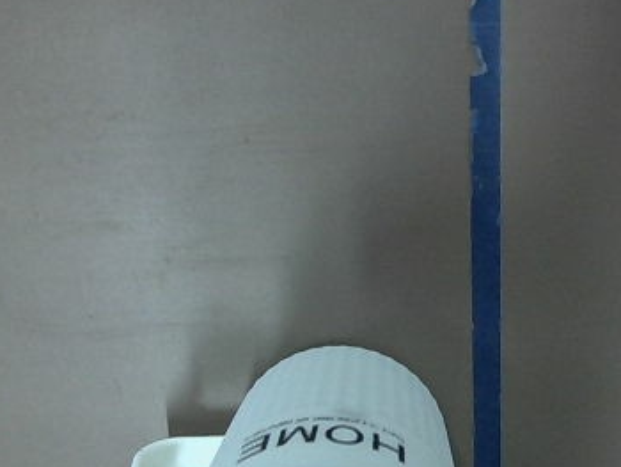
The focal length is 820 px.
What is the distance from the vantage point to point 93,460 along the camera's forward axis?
1.007 ft

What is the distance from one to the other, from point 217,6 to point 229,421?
143 mm

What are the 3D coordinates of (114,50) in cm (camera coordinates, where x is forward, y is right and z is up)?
(27.5, -6.2, 5.8)

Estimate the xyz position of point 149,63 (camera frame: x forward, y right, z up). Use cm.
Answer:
(27.5, -5.1, 5.4)

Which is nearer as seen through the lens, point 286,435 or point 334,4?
point 286,435

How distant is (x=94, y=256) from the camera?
290mm

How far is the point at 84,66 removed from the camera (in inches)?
10.91

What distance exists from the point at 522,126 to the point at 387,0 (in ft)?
0.193

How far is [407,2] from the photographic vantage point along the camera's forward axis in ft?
0.863

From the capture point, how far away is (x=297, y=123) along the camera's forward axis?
0.274 meters

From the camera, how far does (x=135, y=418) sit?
302 millimetres

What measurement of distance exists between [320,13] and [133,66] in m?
0.062

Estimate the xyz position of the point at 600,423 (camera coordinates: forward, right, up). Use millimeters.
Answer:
(285, 104, -68)

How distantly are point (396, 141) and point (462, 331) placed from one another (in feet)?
0.229

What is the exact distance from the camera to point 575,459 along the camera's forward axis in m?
0.289

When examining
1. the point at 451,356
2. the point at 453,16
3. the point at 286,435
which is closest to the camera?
the point at 286,435

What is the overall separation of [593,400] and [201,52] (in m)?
0.179

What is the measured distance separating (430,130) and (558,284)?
69 millimetres

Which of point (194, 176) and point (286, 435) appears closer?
point (286, 435)

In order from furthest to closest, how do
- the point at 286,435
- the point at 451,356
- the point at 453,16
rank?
the point at 451,356, the point at 453,16, the point at 286,435

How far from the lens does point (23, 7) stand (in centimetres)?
27.5

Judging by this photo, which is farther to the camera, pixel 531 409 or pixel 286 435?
pixel 531 409

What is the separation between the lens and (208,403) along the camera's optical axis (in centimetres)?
29.8
